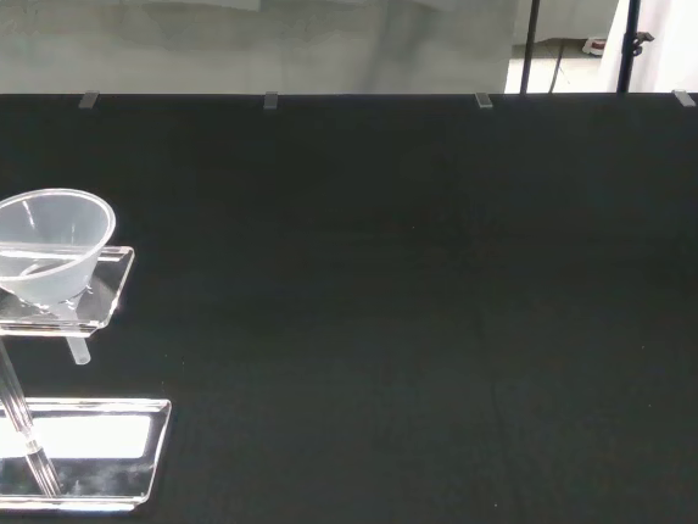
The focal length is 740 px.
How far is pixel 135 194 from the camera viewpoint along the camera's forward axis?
2.835ft

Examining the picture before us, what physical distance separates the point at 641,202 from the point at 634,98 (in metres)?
0.262

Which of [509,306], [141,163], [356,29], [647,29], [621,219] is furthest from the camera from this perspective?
[647,29]

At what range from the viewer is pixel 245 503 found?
1.821 feet

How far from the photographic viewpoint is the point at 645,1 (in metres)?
1.237

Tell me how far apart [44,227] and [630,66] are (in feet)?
3.275

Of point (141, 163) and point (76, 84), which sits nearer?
point (141, 163)

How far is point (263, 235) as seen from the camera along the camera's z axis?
0.805 metres

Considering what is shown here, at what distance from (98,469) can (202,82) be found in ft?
2.251

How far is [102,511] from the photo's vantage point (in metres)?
0.551

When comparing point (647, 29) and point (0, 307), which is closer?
point (0, 307)

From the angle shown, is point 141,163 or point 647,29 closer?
point 141,163

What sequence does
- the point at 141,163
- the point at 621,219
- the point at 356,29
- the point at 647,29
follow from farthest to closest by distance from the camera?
the point at 647,29 > the point at 356,29 > the point at 141,163 > the point at 621,219

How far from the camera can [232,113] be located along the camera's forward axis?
1.012 metres

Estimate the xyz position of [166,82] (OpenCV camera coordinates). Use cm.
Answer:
(-27.0, -26.7, 111.2)

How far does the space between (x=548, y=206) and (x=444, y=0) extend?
36.9 centimetres

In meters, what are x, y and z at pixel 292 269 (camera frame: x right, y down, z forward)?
(-0.057, 0.008, 0.761)

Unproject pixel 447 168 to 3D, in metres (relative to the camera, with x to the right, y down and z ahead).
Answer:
(0.121, -0.114, 0.910)

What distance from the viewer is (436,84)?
3.672 ft

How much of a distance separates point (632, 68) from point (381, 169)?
62.0 cm

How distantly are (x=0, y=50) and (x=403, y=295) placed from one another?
732 millimetres

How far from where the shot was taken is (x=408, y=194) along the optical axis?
0.868m

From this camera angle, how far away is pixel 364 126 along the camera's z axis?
98.9cm
